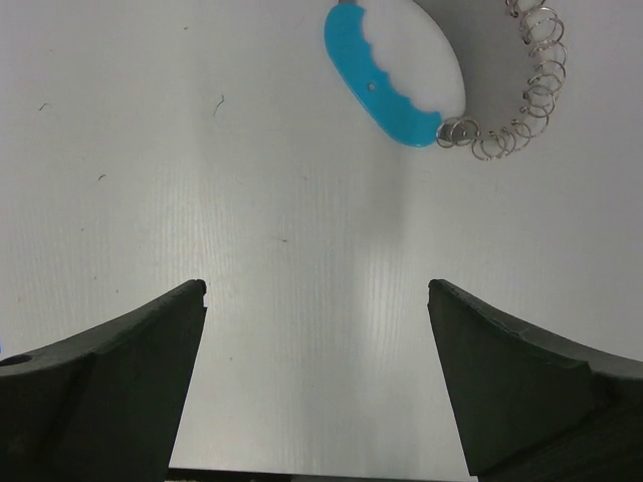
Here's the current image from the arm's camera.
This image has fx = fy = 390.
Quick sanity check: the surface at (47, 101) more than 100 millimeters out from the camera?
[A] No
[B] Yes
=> [B] Yes
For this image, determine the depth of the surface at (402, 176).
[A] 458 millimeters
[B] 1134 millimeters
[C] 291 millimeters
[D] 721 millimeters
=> [C] 291 millimeters
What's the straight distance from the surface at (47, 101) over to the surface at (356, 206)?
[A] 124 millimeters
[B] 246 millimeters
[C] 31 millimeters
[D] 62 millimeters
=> [B] 246 millimeters
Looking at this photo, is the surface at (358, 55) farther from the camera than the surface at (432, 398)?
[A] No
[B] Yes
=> [A] No
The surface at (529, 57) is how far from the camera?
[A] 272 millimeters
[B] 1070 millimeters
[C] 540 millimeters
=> [A] 272 millimeters
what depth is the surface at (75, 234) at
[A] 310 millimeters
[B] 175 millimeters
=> [A] 310 millimeters
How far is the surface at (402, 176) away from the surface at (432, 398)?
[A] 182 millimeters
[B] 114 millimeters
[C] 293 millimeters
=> [A] 182 millimeters
